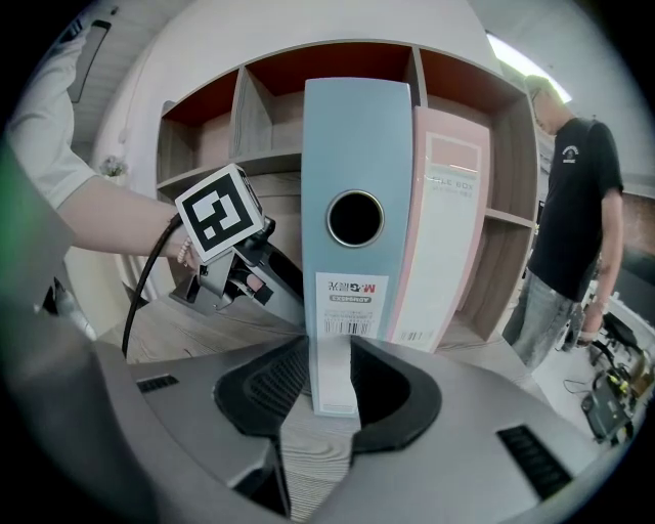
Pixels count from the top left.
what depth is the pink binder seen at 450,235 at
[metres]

0.086 m

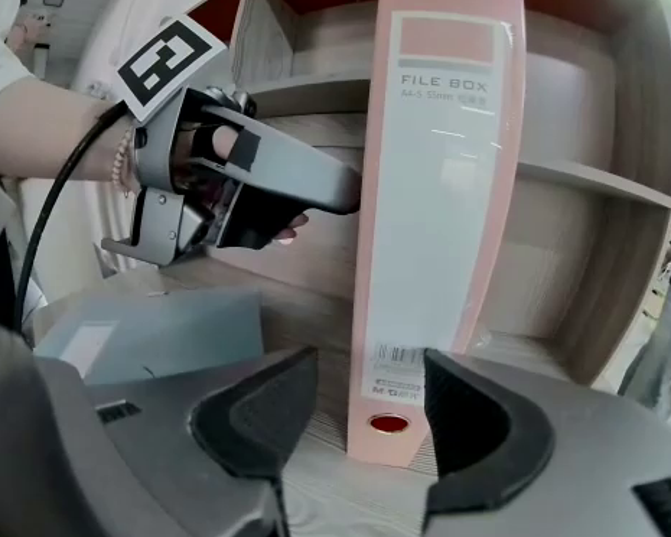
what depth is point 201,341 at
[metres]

0.233 m

